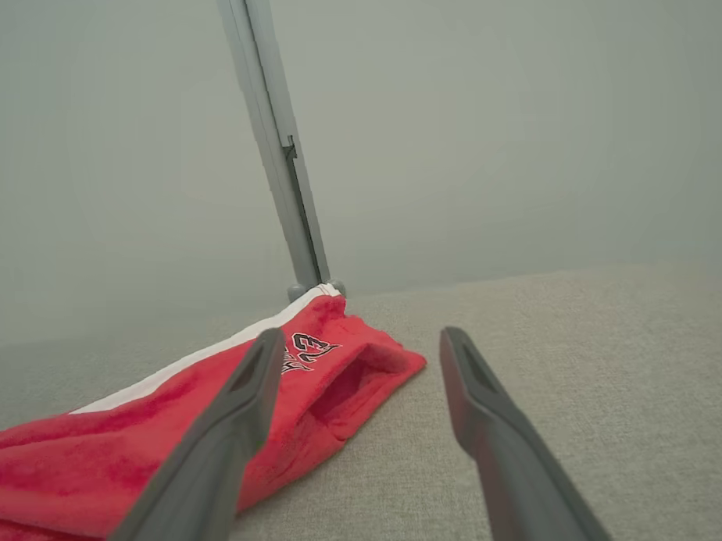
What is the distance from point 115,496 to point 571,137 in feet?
2.256

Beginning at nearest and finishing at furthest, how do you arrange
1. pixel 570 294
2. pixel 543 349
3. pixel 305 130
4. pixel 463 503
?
pixel 463 503
pixel 543 349
pixel 570 294
pixel 305 130

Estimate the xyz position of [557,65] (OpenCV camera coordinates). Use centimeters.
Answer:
(27.6, -28.8, 56.5)

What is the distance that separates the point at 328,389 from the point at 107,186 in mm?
638

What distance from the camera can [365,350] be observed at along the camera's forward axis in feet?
0.804

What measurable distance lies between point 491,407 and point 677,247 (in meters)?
0.788

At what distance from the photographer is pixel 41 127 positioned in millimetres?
628

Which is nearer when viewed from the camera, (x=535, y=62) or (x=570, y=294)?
(x=570, y=294)

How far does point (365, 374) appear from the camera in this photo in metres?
0.254

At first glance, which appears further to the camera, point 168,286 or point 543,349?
point 168,286

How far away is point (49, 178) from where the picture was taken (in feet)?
2.176

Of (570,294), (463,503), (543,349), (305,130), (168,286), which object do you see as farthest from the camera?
(168,286)

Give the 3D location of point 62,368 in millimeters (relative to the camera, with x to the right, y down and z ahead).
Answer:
(-295, 96, 365)

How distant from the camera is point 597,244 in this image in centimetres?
67.4

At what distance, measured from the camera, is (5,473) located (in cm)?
18.4

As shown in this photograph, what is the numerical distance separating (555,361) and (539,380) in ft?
0.079

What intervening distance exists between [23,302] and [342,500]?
91.1 centimetres

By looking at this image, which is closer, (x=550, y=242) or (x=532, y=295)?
(x=532, y=295)

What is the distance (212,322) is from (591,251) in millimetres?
631

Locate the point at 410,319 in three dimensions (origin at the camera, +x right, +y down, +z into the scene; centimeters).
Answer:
(4.4, 4.5, 34.5)

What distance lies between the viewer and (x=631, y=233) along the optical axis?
0.662 meters

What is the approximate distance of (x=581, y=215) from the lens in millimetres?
654

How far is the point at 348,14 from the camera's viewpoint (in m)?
0.554
